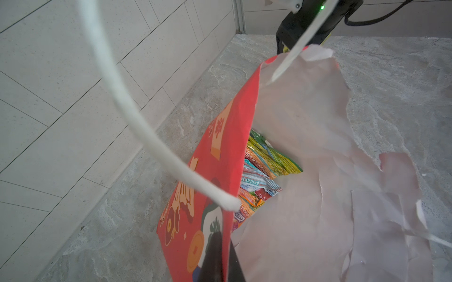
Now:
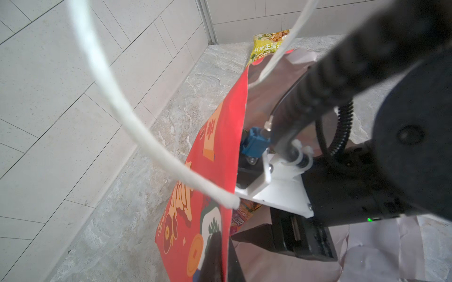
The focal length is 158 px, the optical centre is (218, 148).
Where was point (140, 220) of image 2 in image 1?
[153, 208]
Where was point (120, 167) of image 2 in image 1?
[136, 151]
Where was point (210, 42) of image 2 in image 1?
[237, 31]
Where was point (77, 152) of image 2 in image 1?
[97, 131]
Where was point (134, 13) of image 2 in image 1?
out of view
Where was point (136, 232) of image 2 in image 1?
[149, 220]
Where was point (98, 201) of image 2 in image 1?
[113, 181]
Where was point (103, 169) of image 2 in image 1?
[120, 151]
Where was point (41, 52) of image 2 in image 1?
[72, 24]
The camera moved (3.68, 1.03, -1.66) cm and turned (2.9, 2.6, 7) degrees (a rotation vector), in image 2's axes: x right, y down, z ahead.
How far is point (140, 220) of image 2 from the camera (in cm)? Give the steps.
In image 1: (153, 208)
Lens distortion: small, but non-square pixels can throw off triangulation
Depth by eye ≈ 39.4 cm
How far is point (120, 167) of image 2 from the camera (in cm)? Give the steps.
In image 1: (136, 151)
Lens distortion: small
Without the rotation = (136, 151) rotated by (-2.9, -2.6, -7) degrees = (128, 170)
Shift in x = 128 - 120 = 8 px, too small to triangulate
Depth by eye ≈ 52.3 cm
